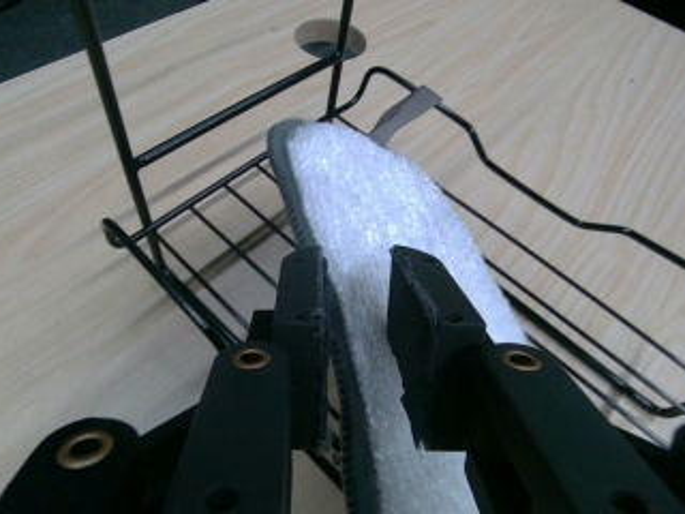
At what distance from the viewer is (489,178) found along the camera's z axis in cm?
26.7

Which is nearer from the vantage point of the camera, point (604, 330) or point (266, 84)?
point (604, 330)

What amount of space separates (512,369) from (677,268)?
23.9cm

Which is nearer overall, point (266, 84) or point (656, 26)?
point (266, 84)

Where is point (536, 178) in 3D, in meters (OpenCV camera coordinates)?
(0.111, -0.045, 0.274)

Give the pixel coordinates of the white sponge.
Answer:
[386,215]

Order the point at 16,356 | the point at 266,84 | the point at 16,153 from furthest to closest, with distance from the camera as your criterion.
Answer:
the point at 266,84
the point at 16,153
the point at 16,356

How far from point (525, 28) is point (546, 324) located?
0.26 meters

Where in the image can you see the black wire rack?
[611,230]

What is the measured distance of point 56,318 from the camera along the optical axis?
180 mm

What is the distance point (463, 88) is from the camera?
12.23 inches

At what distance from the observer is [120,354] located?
17.7 centimetres

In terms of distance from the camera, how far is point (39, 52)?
1210mm

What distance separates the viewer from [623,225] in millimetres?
264

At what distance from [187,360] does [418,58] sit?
0.833 ft

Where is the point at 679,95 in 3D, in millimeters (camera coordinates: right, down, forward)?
(244, -117, 349)

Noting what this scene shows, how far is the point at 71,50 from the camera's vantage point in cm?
123.3

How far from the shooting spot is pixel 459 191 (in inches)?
10.14

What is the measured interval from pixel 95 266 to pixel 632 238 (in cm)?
26.8
